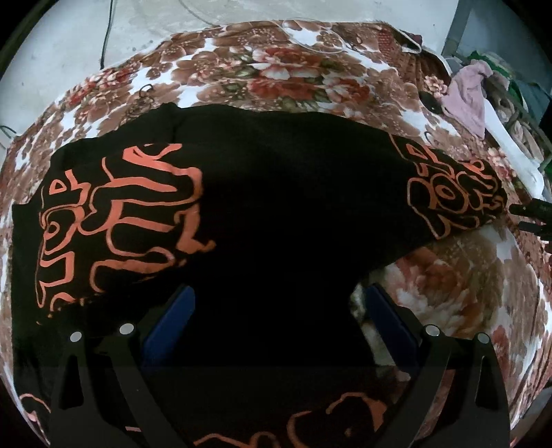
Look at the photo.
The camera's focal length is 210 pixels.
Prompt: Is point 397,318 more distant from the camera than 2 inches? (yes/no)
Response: yes

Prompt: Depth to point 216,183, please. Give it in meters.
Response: Depth: 0.196 meters.

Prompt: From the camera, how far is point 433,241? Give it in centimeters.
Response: Roughly 20.0 centimeters.

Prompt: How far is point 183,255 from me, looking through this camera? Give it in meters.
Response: I'd estimate 0.169 meters.

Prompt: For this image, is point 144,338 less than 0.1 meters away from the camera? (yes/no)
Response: yes

